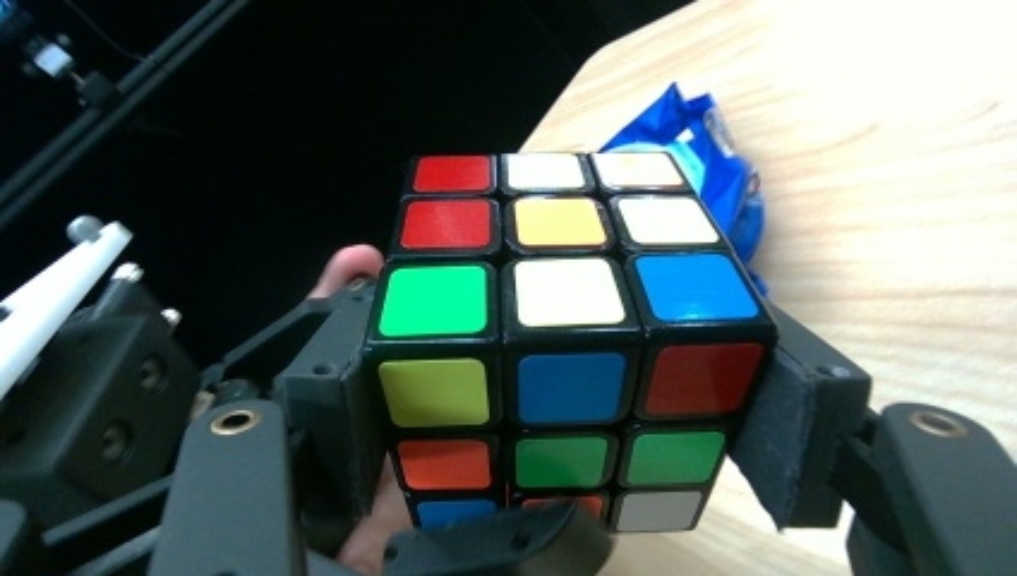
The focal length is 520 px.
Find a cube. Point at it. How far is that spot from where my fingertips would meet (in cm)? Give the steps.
Where the fingertips would meet: pixel (548, 318), depth ≈ 11.2 cm
Cube: pixel (564, 289), depth ≈ 7.6 cm
Ahead = object depth − fingertip depth = 7.6 − 11.2 = -3.6 cm
Right of the fingertips ≈ 0.0 cm
Down from the fingertips ≈ -0.6 cm
Straight-line distance = √(ahead² + right² + down²) = √((-3.6)² + 0.0² + (-0.6)²) = 3.6 cm
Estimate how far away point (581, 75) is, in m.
0.60
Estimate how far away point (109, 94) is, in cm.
89.7
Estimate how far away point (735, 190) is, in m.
0.21
